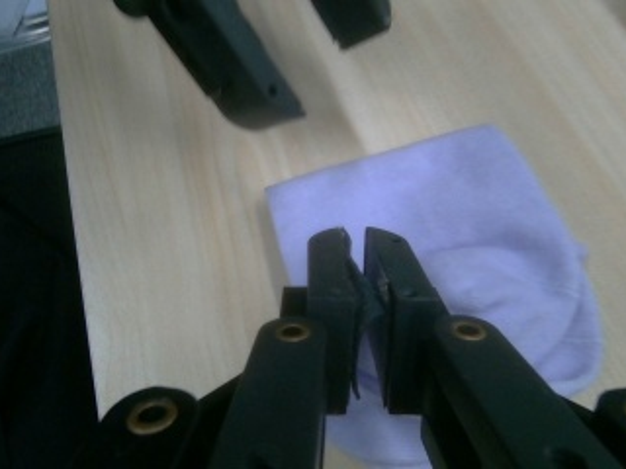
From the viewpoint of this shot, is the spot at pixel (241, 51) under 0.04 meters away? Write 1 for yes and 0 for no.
0
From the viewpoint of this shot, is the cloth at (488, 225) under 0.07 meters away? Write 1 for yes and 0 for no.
0
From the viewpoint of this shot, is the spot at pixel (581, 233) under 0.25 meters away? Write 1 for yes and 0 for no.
1
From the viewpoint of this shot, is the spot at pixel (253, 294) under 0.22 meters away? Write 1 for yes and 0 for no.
1
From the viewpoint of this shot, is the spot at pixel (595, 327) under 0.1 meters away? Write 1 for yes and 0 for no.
0
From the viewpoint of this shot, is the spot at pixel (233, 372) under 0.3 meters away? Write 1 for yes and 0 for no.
1
